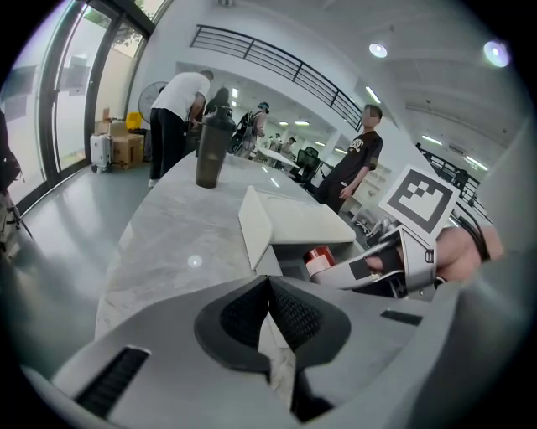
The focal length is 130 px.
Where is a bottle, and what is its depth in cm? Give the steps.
Location: (319, 258)
Opposite edges: (305, 265), (331, 253)
Size in pixels = sqrt((331 - 305)^2 + (265 - 253)^2) = 29 px
Physical size: about 4.3 cm
Distance from the camera = focal length * physical size / size in pixels = 130 * 4.3 / 29 = 19.3 cm
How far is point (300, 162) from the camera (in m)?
2.791
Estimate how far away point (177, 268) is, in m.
0.144
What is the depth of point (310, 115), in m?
3.666
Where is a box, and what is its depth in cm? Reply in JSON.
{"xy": [294, 220], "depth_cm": 22.5}
